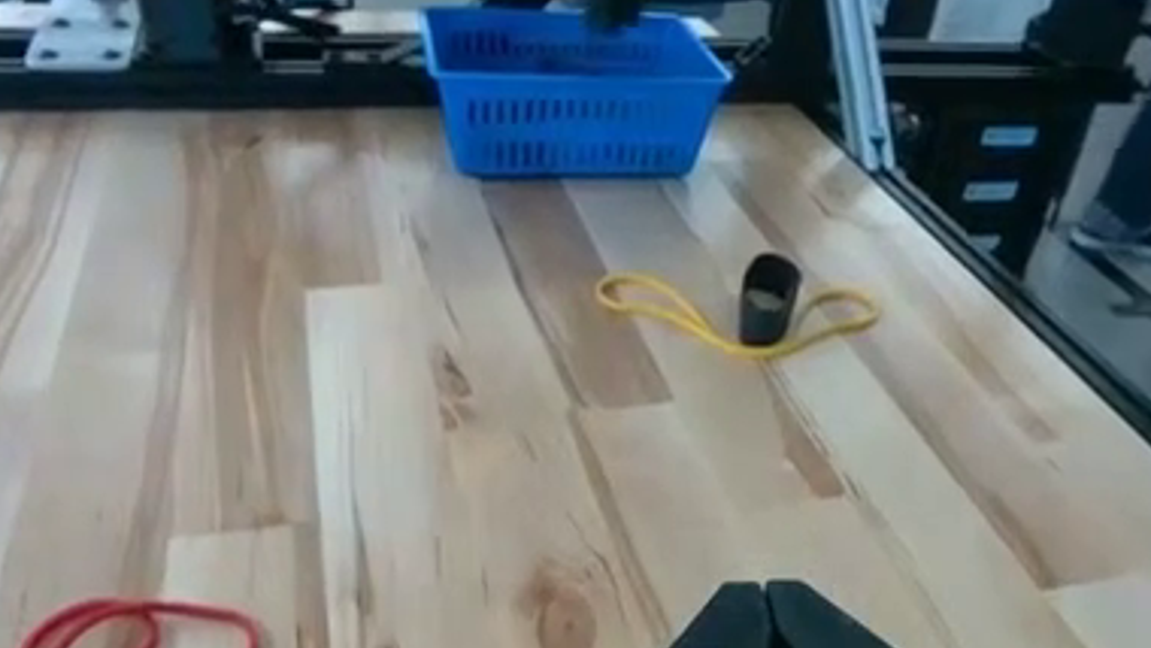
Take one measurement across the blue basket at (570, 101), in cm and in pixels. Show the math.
True size ≈ 14.0 cm
Edge pixels: (440, 92), (722, 92)
Size in the image = 722 - 440 = 282 px
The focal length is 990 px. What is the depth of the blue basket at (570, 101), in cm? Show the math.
Depth = focal length × true size / size in the image = 990 × 14.0 / 282 = 49.1 cm
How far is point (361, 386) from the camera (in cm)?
36.5
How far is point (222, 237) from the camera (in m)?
0.43
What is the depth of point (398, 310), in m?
0.41
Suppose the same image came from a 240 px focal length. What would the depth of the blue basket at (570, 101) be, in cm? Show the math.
Depth = focal length × true size / size in the image = 240 × 14.0 / 282 = 11.9 cm
